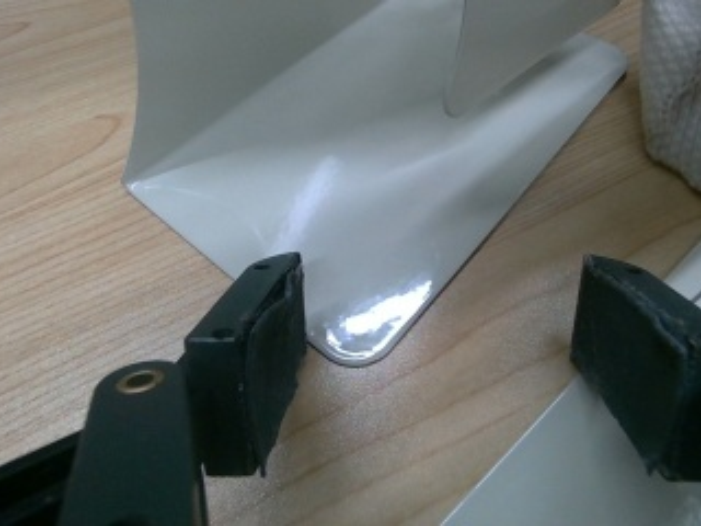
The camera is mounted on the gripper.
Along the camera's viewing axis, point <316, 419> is 9.9 cm out.
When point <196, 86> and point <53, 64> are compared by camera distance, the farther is point <53, 64>.
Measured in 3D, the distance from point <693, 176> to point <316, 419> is 11.6 cm.
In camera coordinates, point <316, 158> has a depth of 13.4 cm.
